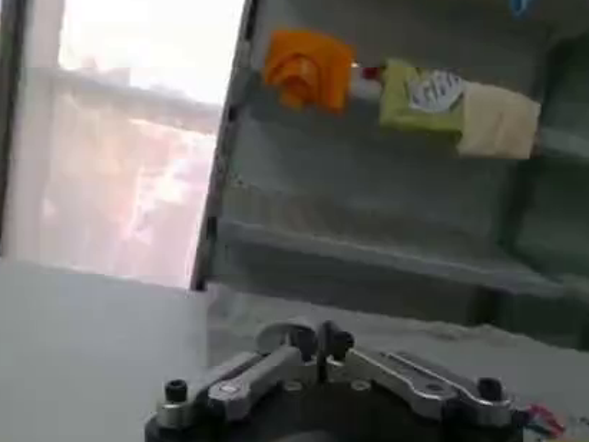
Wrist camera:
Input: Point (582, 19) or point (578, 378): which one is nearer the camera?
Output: point (578, 378)
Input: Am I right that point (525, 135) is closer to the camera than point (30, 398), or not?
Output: No
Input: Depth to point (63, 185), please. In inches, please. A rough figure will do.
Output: 62
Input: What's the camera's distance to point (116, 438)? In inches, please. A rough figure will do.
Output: 11
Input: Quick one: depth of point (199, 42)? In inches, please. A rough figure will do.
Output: 59
